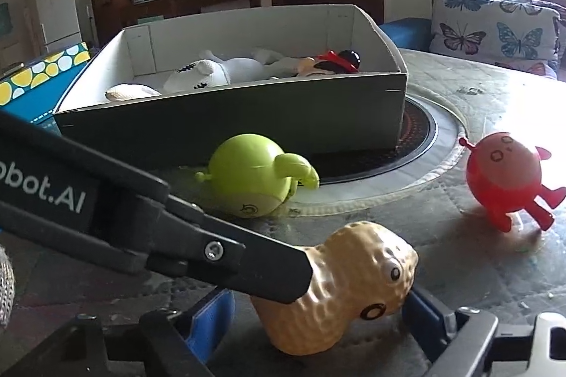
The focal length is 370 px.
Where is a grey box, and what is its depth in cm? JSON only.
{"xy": [243, 117], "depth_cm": 26.1}
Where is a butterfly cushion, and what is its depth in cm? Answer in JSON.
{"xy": [498, 28], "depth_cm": 132.4}
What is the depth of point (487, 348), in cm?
7.7
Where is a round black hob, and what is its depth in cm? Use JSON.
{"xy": [418, 137], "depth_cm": 31.8}
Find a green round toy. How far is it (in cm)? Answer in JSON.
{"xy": [253, 177], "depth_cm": 19.7}
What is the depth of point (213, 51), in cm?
39.5
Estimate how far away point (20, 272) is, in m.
0.191
